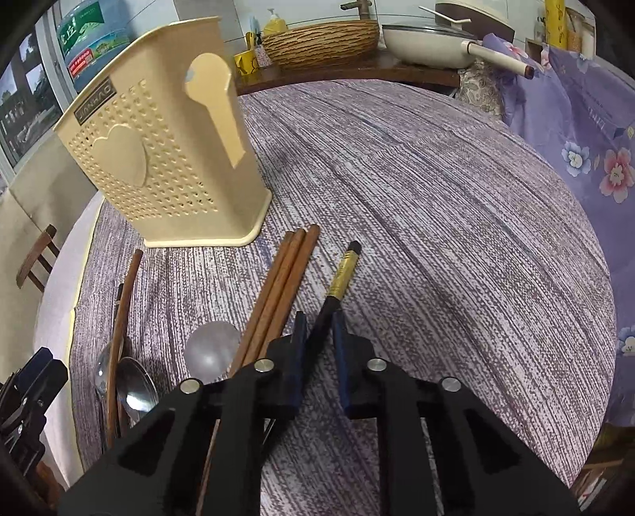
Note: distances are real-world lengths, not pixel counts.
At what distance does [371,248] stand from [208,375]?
0.126 m

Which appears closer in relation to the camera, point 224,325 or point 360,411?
point 360,411

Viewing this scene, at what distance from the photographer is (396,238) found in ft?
0.507

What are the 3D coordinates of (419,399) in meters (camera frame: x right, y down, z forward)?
(0.032, 0.045, 0.062)

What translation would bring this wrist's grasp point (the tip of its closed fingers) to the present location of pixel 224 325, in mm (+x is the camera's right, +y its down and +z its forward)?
(-58, 5, 7)

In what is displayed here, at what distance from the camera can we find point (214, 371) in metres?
0.119

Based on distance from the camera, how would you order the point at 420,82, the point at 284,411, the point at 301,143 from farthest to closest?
the point at 420,82
the point at 301,143
the point at 284,411

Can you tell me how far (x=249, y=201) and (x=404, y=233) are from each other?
110 mm

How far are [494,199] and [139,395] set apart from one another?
0.948ft

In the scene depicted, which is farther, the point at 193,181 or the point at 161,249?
the point at 161,249

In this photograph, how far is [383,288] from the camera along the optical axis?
135mm

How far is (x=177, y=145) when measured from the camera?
0.347ft

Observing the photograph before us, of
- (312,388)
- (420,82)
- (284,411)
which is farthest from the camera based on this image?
(420,82)

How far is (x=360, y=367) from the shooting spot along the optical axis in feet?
0.249

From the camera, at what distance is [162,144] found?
0.339ft

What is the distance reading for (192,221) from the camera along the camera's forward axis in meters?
0.160

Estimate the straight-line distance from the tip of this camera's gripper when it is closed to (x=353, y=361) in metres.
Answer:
0.052

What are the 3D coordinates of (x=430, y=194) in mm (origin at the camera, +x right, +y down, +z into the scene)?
(88, -48, 173)

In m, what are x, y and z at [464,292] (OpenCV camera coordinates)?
(0.086, 0.021, 0.123)

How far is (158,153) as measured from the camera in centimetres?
10.9

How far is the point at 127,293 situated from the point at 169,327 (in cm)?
4.1

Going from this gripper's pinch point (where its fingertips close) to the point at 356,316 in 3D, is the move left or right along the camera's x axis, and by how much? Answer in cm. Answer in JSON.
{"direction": "right", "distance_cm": 1.9}

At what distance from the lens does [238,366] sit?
11.8 cm

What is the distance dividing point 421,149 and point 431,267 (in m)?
0.141

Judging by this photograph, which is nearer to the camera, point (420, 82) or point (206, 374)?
point (206, 374)

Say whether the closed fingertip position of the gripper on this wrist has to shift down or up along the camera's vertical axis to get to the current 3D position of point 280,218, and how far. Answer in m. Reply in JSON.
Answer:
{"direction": "up", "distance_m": 0.065}

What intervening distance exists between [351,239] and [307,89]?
1.301ft
